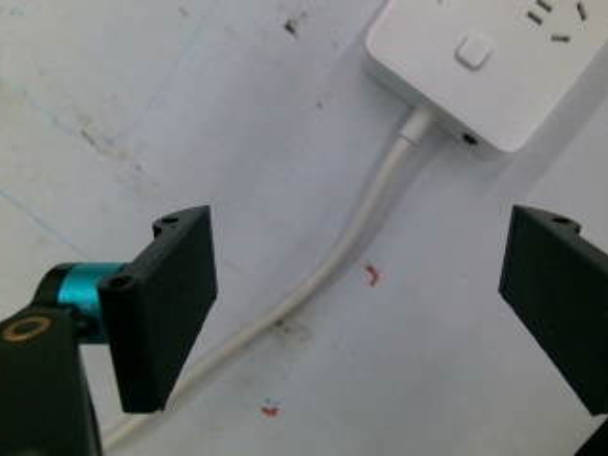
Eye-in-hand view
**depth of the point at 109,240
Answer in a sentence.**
The depth of the point at 109,240 is 238 millimeters.

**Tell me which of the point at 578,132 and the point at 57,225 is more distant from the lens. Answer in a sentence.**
Measured from the camera, the farther of the point at 578,132 and the point at 57,225 is the point at 57,225.

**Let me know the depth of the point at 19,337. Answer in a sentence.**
From the viewpoint of this photo, the point at 19,337 is 66 millimeters away.

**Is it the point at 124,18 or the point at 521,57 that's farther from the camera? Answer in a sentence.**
Seen from the camera, of the point at 124,18 and the point at 521,57 the further one is the point at 124,18.

